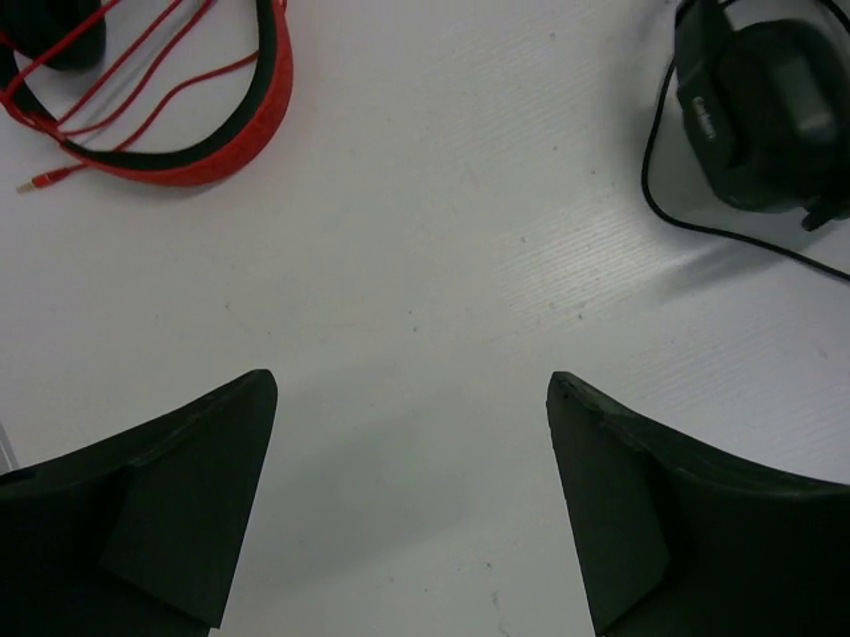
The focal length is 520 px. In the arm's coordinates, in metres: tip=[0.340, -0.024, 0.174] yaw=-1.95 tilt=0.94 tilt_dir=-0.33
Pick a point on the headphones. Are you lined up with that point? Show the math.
Headphones: at (60, 33)
Spot straight below the gripper: (442, 367)
Gap right in the image ≈ -0.218 m
Gap up in the image ≈ 0.195 m
Image right, in the arm's axes = (cos(yaw), sin(yaw)) = (cos(-1.95), sin(-1.95)) = (-0.370, -0.929)
Image up, in the arm's axes = (-sin(yaw), cos(yaw)) = (0.929, -0.370)
Move = gap right * image right + gap up * image up = -0.218 * (-0.370, -0.929) + 0.195 * (0.929, -0.370) = (0.262, 0.130) m
Goal = tip + move = (0.340, -0.024) + (0.262, 0.130) = (0.602, 0.106) m
Length of the move = sqrt(0.262^2 + 0.130^2) = 0.292 m
Lined up (within 0.02 m)? 0.292 >= 0.02, so no
